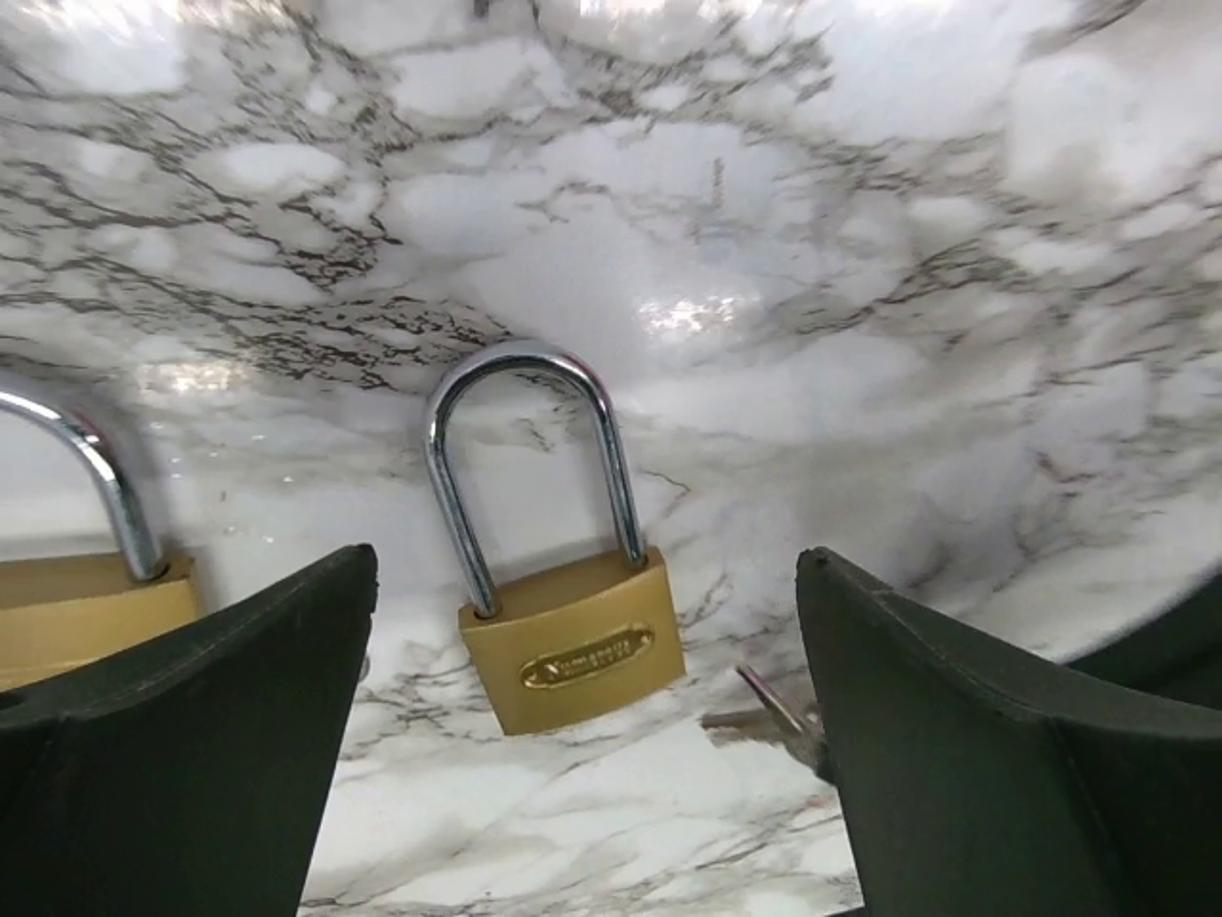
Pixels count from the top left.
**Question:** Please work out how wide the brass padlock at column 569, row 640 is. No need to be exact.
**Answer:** Around 5 cm.

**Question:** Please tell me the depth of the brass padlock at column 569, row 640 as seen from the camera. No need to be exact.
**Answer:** Around 20 cm.

